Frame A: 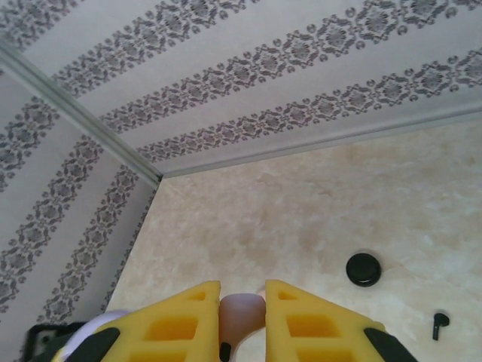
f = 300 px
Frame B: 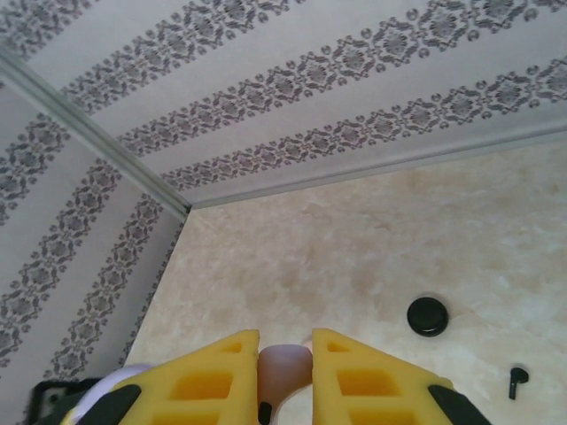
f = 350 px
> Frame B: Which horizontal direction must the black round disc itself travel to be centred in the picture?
left
